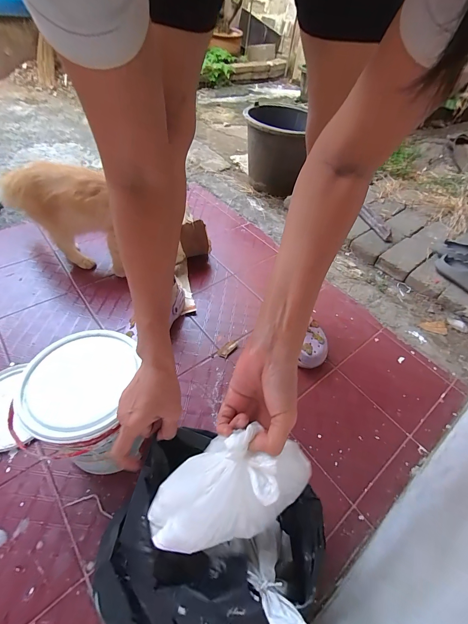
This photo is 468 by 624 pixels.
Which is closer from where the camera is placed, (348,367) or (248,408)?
(248,408)

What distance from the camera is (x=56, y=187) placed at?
69.0 cm

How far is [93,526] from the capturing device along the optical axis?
1.585 feet

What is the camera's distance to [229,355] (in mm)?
713

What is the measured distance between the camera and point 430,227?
1145 millimetres

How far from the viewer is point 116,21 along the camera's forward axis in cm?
18.6

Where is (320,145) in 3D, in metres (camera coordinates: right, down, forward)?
(0.093, -0.179, 0.313)

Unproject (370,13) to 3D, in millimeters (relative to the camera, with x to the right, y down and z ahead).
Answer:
(188, -412, 398)

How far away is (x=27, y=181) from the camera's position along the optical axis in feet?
2.31

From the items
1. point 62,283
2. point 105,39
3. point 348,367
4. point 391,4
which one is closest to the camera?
point 105,39

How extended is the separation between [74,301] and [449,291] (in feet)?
3.64

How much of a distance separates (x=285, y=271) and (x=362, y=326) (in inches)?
24.25

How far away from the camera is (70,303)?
2.596 feet

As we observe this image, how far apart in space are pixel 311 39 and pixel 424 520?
28.82 inches

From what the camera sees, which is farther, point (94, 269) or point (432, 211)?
point (432, 211)

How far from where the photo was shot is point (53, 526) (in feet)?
1.58

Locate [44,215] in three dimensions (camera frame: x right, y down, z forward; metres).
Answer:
(-0.498, -0.253, 0.766)

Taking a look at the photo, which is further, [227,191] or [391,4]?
[227,191]

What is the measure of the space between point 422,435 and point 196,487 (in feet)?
1.82

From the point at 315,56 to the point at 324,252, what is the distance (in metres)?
0.38

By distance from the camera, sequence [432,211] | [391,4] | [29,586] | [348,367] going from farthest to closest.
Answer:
[432,211], [348,367], [29,586], [391,4]

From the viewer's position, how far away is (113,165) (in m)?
0.30

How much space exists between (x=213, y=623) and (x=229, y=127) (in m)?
2.26
